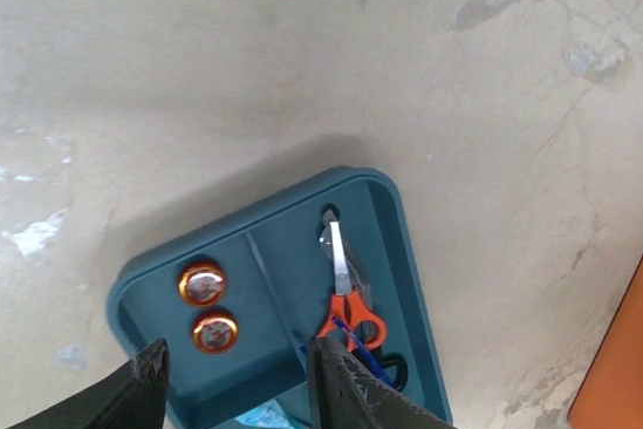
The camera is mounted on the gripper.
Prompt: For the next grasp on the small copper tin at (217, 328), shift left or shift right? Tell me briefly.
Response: Confirmed: left.

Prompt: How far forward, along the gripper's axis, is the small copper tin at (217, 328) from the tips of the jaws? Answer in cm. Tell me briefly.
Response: 7.9 cm in the pointing direction.

